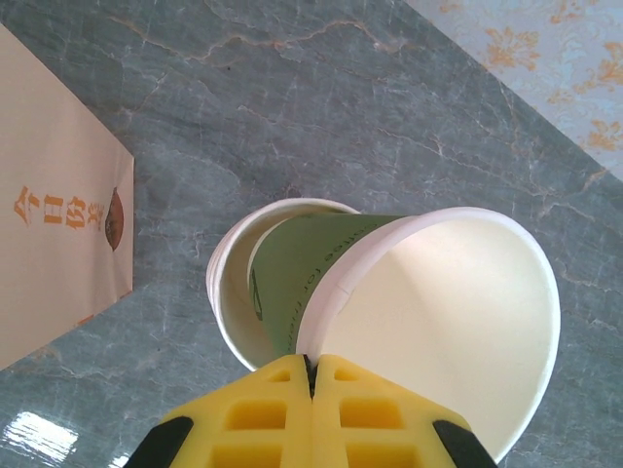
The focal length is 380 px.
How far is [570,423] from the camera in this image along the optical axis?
41.0cm

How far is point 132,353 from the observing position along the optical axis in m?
0.309

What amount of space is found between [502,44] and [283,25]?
0.204 m

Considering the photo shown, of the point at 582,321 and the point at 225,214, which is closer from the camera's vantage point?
the point at 225,214

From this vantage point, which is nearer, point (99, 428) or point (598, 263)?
point (99, 428)

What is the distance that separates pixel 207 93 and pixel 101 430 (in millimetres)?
288

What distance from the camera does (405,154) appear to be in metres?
0.367

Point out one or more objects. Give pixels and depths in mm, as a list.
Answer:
- lidless paper cup [448,312]: 152 mm

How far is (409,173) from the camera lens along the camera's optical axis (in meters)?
0.368

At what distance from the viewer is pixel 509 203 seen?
395 mm

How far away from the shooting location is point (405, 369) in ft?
0.503

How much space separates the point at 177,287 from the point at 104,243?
9.2cm

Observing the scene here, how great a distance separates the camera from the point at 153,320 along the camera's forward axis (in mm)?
313

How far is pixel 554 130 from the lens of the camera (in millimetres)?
409

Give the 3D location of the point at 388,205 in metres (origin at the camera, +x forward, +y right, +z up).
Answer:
(0.361, 0.077, 0.028)

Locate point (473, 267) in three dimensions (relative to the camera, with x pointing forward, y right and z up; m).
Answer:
(0.140, 0.061, -0.012)

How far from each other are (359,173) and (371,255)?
0.901 feet

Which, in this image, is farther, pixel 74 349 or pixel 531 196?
pixel 531 196
